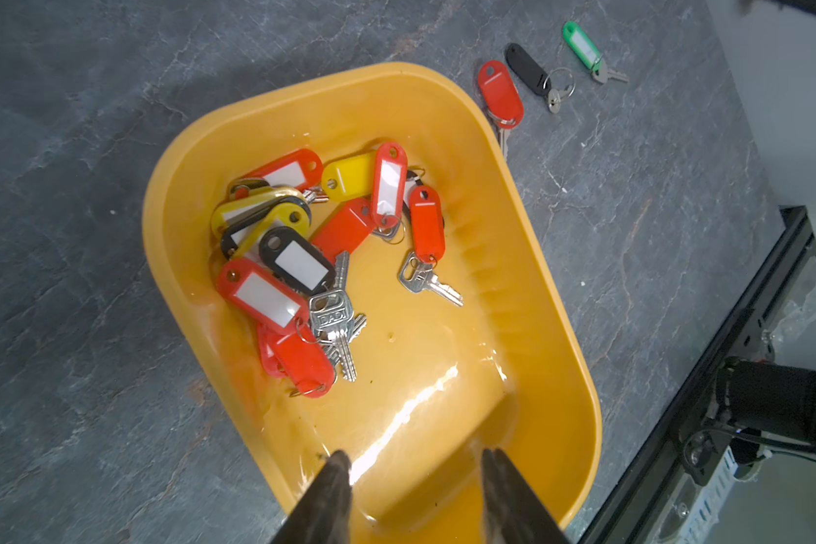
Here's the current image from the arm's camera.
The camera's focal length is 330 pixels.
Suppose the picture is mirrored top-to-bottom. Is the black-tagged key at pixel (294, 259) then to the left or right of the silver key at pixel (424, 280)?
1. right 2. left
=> 2
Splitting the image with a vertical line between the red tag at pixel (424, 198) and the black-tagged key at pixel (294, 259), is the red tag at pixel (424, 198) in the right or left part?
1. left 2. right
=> 2
